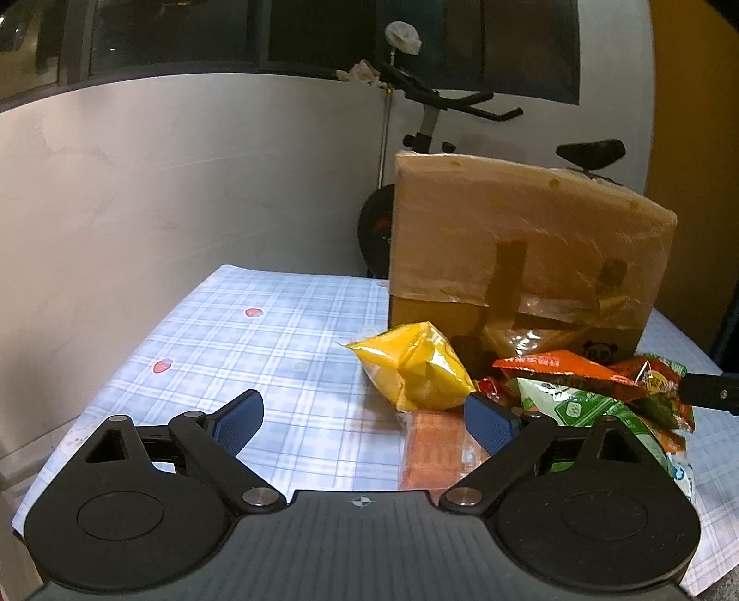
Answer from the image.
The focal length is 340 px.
How far into the scene is the orange bag at pixel [559, 370], counting from the camera?
=> Approx. 9.1 in.
Estimate the true distance between the blue plaid tablecloth at pixel [259, 342] and the exercise bike at pixel [429, 122].
=> Approx. 44.3 in.
How far off is the taped cardboard box at pixel [522, 250] from whoever took this picture?
=> Approx. 11.2 in.
Is the orange wafer pack at pixel [434, 449] more distant from the camera than 20 in?
=> Nope.
Who's closer to the camera, the green-white bag at pixel [587, 407] or the surface at [201, 60]?
=> The green-white bag at pixel [587, 407].
